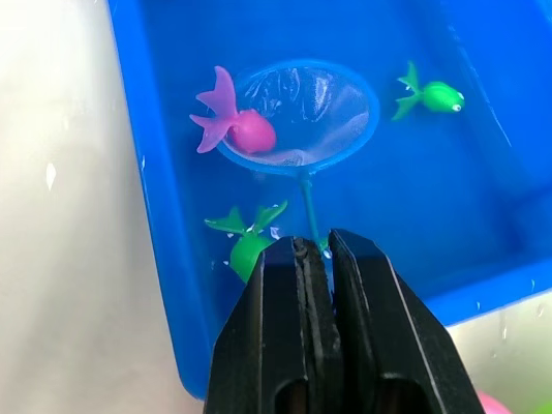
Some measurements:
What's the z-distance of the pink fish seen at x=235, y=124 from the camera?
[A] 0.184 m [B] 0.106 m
A
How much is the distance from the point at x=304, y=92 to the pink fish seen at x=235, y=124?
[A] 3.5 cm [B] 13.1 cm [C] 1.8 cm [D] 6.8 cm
A
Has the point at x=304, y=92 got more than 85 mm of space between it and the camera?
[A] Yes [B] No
A
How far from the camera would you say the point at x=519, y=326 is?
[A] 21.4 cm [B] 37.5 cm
A
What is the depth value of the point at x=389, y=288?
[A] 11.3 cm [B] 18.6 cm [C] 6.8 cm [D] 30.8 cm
C
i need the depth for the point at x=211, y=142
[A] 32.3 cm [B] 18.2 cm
B
